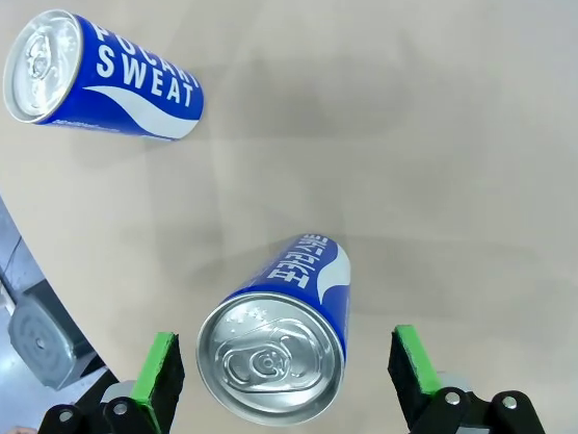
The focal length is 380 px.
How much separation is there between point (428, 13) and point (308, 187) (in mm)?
146

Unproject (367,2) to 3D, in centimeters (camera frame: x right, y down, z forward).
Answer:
(5.3, -14.5, 22.3)

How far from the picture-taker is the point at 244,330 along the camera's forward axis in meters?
0.12

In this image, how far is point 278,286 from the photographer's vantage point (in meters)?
0.12

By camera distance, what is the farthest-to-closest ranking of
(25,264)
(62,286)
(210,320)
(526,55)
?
(25,264) > (62,286) > (526,55) > (210,320)

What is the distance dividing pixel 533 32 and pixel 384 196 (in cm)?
16.5

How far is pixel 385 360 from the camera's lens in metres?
0.24

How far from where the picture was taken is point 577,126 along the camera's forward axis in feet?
0.67

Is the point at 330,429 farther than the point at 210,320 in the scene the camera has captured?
Yes

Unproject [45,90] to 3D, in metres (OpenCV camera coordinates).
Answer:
(-0.103, -0.055, 0.130)

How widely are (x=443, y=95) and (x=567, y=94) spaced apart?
9.7 cm

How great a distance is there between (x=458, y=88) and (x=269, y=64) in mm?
126

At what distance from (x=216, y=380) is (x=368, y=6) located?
0.777 feet

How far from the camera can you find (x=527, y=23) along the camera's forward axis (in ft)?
0.67

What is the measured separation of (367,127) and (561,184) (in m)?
0.14

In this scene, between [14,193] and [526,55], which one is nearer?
[526,55]

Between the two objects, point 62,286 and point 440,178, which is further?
point 62,286

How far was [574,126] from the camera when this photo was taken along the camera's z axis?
0.20 meters

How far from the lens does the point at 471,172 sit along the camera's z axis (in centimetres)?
22.3

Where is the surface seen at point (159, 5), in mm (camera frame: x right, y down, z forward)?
(-99, -165, 250)

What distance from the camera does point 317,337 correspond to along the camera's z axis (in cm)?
11.7

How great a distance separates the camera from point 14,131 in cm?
28.7

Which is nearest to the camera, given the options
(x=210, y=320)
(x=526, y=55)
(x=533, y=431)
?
(x=533, y=431)
